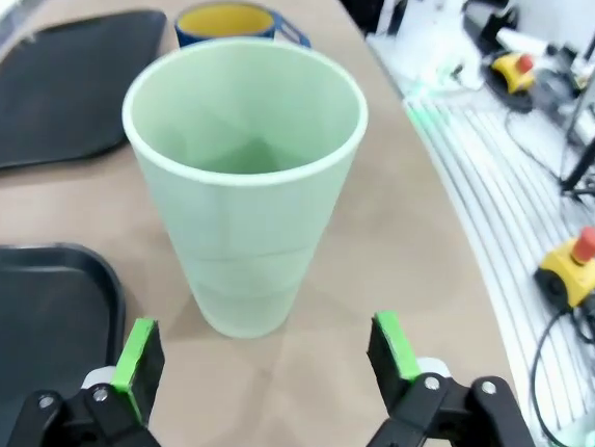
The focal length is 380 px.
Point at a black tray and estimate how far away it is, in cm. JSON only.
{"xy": [29, 318], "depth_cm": 22.7}
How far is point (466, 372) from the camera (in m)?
0.221
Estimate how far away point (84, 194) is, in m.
0.300
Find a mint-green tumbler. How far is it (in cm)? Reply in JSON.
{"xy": [246, 126], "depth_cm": 17.7}
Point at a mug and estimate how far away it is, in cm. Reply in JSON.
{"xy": [218, 19], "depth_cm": 27.6}
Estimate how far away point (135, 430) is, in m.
0.077
